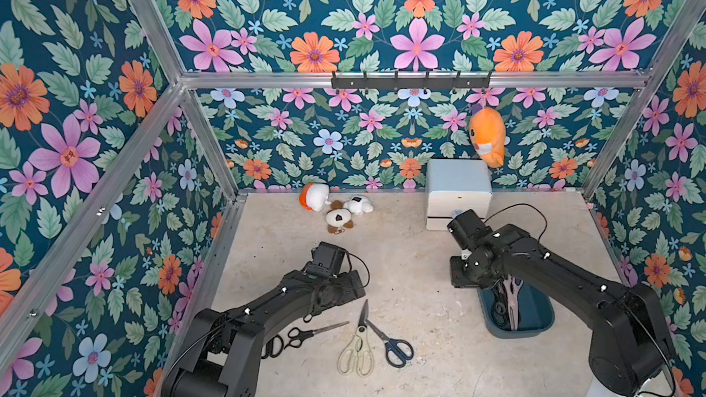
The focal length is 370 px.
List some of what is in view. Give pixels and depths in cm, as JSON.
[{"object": "blue handled scissors", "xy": [397, 351], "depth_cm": 89.2}, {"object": "white brown plush dog", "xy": [338, 218], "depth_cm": 111.3}, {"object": "black scissors pointing right", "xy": [295, 336], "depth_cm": 91.7}, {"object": "cream kitchen scissors", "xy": [358, 358], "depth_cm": 87.8}]
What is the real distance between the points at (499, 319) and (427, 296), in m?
0.187
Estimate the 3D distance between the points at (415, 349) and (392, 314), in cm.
11.0
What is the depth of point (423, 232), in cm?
112.0
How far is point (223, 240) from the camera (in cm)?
114.6
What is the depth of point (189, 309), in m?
1.023
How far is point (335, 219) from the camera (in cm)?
111.4
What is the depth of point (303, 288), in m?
0.645
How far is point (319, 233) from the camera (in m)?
1.131
